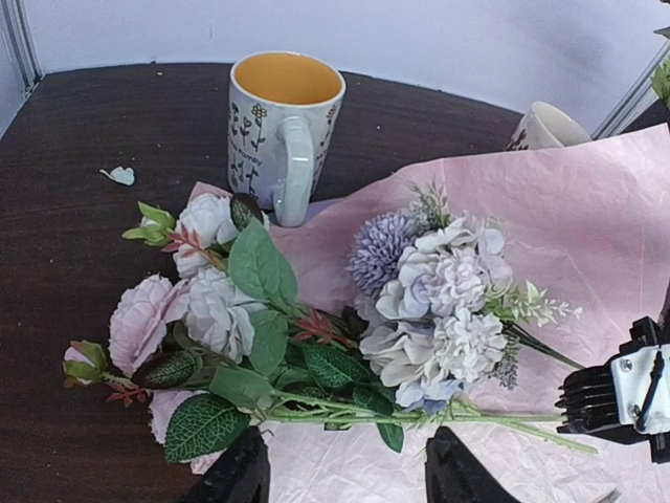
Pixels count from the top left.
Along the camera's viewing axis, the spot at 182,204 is 30 centimetres out.
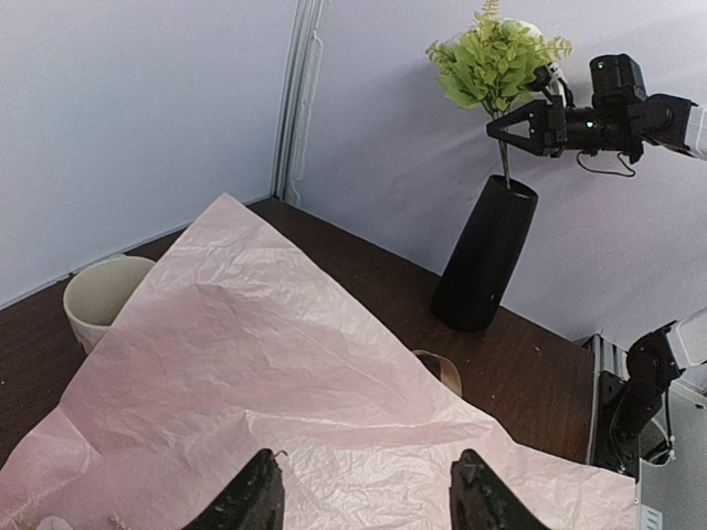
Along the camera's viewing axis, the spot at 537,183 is 54 centimetres out.
